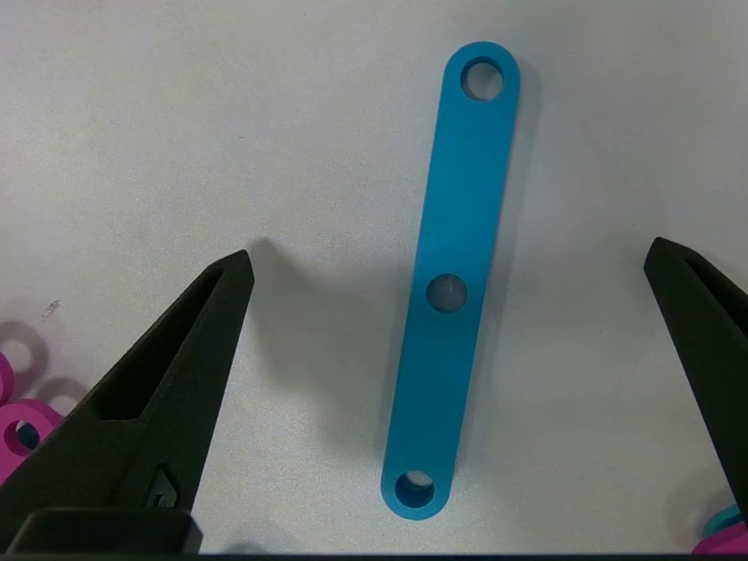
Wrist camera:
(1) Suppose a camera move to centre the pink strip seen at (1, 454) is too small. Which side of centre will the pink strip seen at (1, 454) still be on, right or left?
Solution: left
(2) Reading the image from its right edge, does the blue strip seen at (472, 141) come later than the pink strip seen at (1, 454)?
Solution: no
